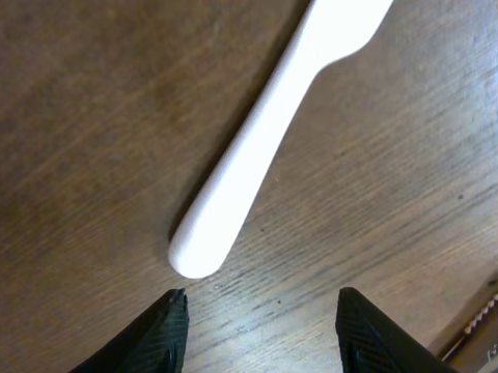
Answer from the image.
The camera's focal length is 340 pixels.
how much sideways and how much vertical for the gripper to target the white plastic utensil
Answer:
right by 25 millimeters and up by 72 millimeters
What is the projected distance from the fingertips to the white plastic utensil along the approach direction?
Answer:
49 millimeters
